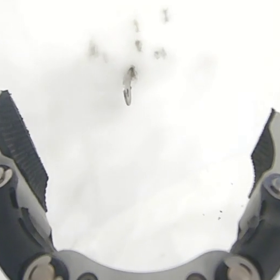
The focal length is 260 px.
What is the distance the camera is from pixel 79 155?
0.20 m

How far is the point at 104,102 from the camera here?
186 millimetres

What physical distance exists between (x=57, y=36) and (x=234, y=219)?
0.910 ft

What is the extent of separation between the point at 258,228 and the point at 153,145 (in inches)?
5.83

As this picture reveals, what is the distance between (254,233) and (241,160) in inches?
8.40

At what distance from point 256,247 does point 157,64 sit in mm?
145

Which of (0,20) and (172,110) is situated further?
(172,110)

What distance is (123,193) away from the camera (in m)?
0.23

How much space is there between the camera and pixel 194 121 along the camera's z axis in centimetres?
22.6

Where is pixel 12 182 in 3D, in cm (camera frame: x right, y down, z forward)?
(-4.2, 1.4, 8.8)

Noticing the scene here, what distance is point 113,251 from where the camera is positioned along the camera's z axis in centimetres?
25.9

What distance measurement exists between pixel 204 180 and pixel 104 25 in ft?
0.58

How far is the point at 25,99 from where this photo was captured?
0.17 meters

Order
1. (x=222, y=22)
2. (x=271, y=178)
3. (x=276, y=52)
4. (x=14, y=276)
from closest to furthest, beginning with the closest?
(x=14, y=276) < (x=271, y=178) < (x=222, y=22) < (x=276, y=52)

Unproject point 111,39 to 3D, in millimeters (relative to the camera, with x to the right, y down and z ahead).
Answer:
(-19, -67, 167)

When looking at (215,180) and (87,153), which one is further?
(215,180)

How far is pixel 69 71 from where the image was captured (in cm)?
16.7

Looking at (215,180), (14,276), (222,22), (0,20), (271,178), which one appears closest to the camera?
(14,276)

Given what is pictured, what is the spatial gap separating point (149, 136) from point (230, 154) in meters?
0.10

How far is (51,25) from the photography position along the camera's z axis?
151 mm

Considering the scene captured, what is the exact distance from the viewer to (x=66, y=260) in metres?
0.07

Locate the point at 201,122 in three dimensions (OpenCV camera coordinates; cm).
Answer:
(5.4, -1.5, 23.0)
